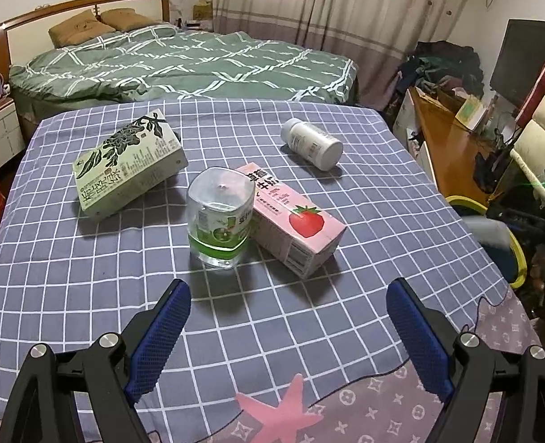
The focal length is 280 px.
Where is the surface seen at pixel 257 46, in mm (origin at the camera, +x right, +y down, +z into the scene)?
(-121, -1253, 1695)

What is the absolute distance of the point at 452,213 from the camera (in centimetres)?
34.7

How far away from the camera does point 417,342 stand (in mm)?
74

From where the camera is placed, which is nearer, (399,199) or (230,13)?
(399,199)

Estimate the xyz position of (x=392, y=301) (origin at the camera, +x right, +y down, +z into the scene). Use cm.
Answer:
(4.6, 3.2, 9.7)

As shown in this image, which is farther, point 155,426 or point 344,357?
point 344,357

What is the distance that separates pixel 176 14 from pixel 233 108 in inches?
121.06

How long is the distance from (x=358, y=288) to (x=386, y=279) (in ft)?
0.113

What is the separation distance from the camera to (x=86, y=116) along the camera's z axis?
346 millimetres

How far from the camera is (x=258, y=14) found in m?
2.436

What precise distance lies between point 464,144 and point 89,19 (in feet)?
8.886

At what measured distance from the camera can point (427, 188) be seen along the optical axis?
38.0 cm

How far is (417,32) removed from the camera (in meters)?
2.030

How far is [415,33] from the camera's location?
2.038 meters

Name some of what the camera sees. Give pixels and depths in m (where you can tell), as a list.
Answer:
- green carton (129, 168): 0.233 m
- white bottle (312, 143): 0.339 m
- checked tabletop (64, 275): 0.192 m
- pink strawberry carton (295, 226): 0.225 m
- clear plastic cup (221, 226)

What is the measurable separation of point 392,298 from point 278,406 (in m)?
0.122

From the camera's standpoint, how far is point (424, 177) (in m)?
0.400

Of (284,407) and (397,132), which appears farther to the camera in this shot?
(397,132)
